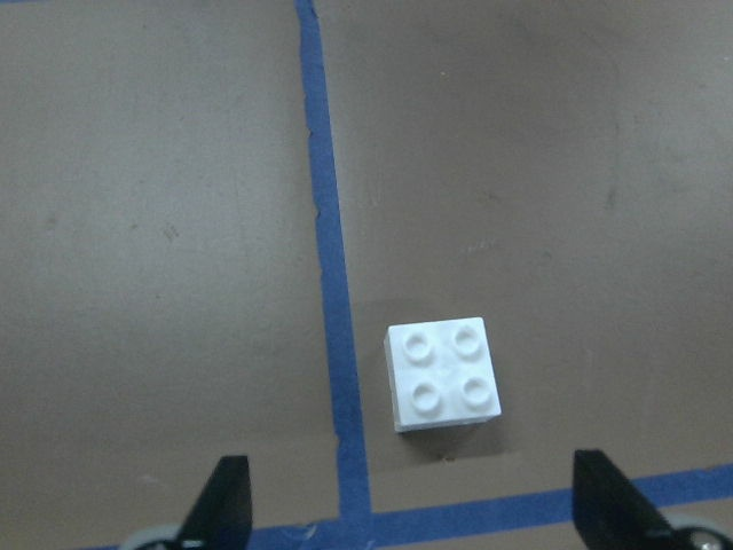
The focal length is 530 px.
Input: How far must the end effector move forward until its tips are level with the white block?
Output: 14 millimeters
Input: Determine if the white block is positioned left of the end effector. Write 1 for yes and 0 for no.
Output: 0
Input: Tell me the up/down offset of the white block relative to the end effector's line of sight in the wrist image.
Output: Up 29 millimeters
